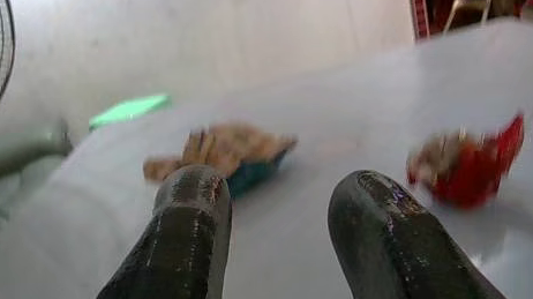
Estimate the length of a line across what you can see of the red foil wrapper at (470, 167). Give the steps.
True size ≈ 7.3 cm
Edges: (411, 183), (516, 156)
Size in the image = sqrt((516 - 411)^2 + (183 - 156)^2) = 108 px
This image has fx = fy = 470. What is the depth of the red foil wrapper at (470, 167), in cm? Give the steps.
Depth = focal length * true size / size in the image = 470 * 7.3 / 108 = 31.8 cm
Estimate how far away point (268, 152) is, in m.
0.45
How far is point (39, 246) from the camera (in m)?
0.46
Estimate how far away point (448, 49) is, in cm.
75.6
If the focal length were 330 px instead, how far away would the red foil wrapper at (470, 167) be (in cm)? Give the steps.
Depth = focal length * true size / size in the image = 330 * 7.3 / 108 = 22.3 cm
